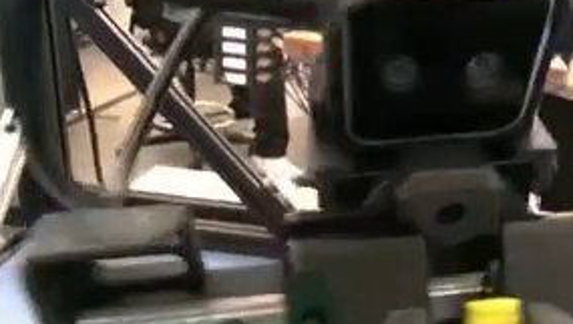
range to the spot at pixel (356,282) = 13.0 centimeters
range to the spot at pixel (330,129) = 15.5 centimeters
range to the spot at pixel (523,71) = 13.9 centimeters
range to the spot at pixel (95,314) = 15.1 centimeters
range to the spot at pixel (465,73) = 13.9 centimeters
range to the spot at pixel (306,252) = 13.1 centimeters
